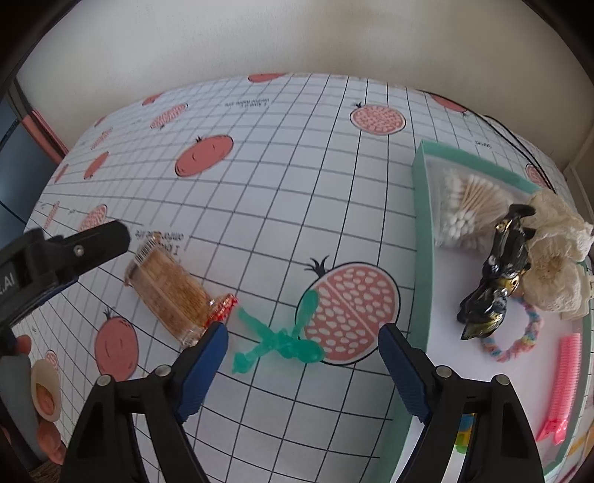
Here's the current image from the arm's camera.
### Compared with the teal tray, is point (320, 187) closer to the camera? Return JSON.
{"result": false}

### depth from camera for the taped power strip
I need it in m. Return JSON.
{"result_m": null}

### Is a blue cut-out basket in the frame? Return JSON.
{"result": false}

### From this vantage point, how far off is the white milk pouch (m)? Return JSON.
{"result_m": null}

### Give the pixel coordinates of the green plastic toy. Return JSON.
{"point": [278, 340]}

